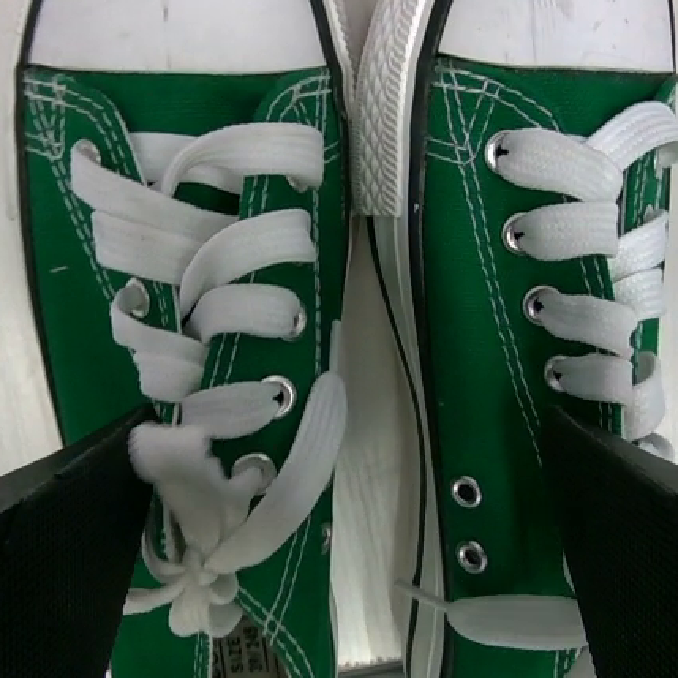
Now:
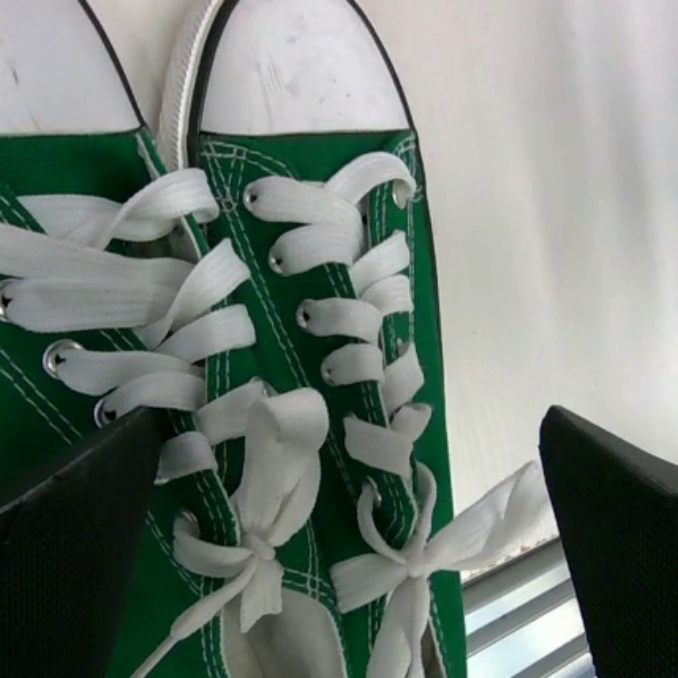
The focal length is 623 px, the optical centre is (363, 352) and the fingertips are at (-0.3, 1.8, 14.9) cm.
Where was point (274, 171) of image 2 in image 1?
[534, 119]
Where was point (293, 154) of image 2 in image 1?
[556, 96]
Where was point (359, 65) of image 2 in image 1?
out of view
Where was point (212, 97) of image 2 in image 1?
[461, 8]
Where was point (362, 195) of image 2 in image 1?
[634, 159]
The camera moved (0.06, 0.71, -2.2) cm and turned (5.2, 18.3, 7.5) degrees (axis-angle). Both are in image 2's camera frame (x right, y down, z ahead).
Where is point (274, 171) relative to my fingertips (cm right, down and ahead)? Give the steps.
Same point in image 1: (534, 119)
Lens distortion: too large to triangulate
Depth by eye ≈ 16.2 cm
Right of the camera = (x - centre x) × depth / focal length = (274 - 363) × 16.2 / 623 = -2.3 cm
Down from the camera = (y - centre y) × depth / focal length = (171 - 352) × 16.2 / 623 = -4.7 cm
Offset = (right, down, depth) - fingertips = (-2.3, -4.7, 16.2) - (-0.3, 1.8, 14.9) = (-2.0, -6.5, 1.3) cm
Between the fingers? no
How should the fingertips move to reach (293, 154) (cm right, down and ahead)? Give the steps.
Same point in image 1: (556, 96)
Lens distortion: too large to triangulate
Depth by eye ≈ 16.4 cm
Right of the camera = (x - centre x) × depth / focal length = (293 - 363) × 16.4 / 623 = -1.8 cm
Down from the camera = (y - centre y) × depth / focal length = (154 - 352) × 16.4 / 623 = -5.2 cm
Offset = (right, down, depth) - fingertips = (-1.8, -5.2, 16.4) - (-0.3, 1.8, 14.9) = (-1.5, -7.0, 1.5) cm
Between the fingers? no
